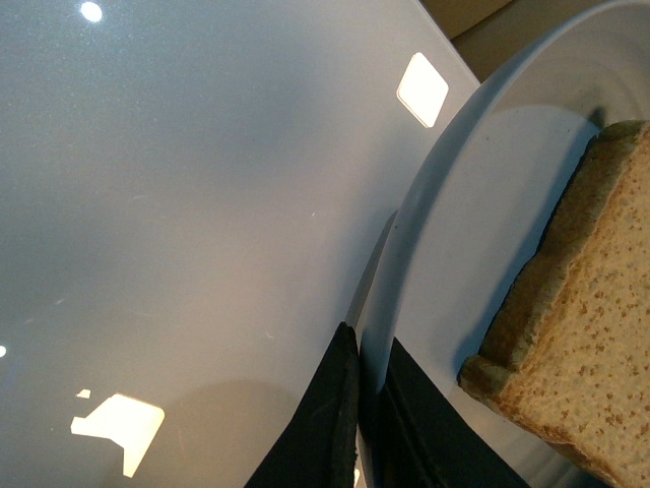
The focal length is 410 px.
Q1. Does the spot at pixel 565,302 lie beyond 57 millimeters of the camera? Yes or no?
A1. Yes

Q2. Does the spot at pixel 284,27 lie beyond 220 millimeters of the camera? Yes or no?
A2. Yes

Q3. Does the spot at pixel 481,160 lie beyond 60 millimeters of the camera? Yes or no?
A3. Yes

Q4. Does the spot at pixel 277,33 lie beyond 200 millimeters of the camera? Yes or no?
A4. Yes

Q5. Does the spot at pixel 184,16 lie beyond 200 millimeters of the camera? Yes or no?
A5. Yes

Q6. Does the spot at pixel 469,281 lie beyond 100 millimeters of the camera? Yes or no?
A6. Yes

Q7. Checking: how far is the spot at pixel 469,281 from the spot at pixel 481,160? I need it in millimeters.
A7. Approximately 38 millimeters

